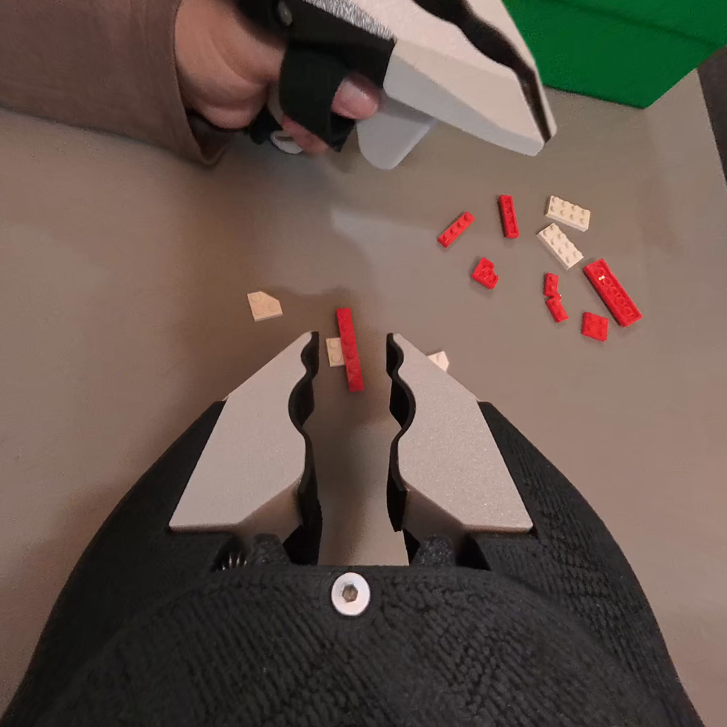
Question: How far is the point at [41, 91] from where the picture was taken? In inches, please.
Answer: Approx. 6.7 inches.

Question: Estimate the distance between the camera and the point at [718, 641]. In inches, please.
Answer: Approx. 7.4 inches.

Question: Could you estimate how far the point at [277, 265] is from the camera? In inches, please.
Answer: Approx. 7.7 inches.

Question: Measured from the camera, is the point at [703, 74] farther than the point at [186, 166]? Answer yes or no.
Answer: Yes.

Question: Please estimate how far the point at [186, 166] lies from the point at [277, 265]. In inches, please.
Answer: Approx. 3.3 inches.

Question: Can you tell how far the point at [36, 122] is from the camera? In inches, please.
Answer: Approx. 7.4 inches.

Question: Please report the distance between the lens and the point at [636, 72]. In inches, please.
Answer: Approx. 10.3 inches.

Question: How much distance lies between the point at [36, 122] and the point at [636, 72], point to point? In inches, please.
Answer: Approx. 16.4 inches.

